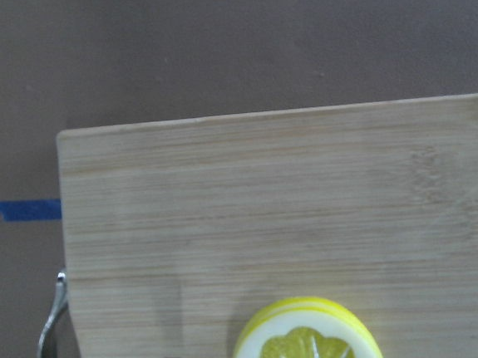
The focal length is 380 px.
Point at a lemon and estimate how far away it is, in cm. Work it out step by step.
Position in the image: (298, 326)
Edges: (244, 327), (365, 327)
Apparent size = 365 - 244 = 121 px
Real size ≈ 4.9 cm
Depth = focal length × real size / apparent size = 380 × 4.9 / 121 = 15.4 cm
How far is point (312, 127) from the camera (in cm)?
16.2
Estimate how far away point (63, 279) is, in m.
0.176
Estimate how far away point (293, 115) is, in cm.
16.2
